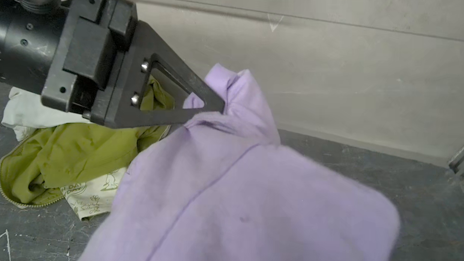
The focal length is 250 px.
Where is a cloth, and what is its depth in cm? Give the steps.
Position in the image: (70, 153)
Edge pixels: (66, 123), (93, 179)
Size in the image = sqrt((93 - 66)^2 + (179 - 123)^2) = 62 px
Physical size ≈ 10.4 cm
Depth = focal length * physical size / size in the image = 250 * 10.4 / 62 = 41.9 cm
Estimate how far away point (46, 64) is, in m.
0.146
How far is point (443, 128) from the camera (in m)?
0.511
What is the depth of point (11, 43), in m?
0.141
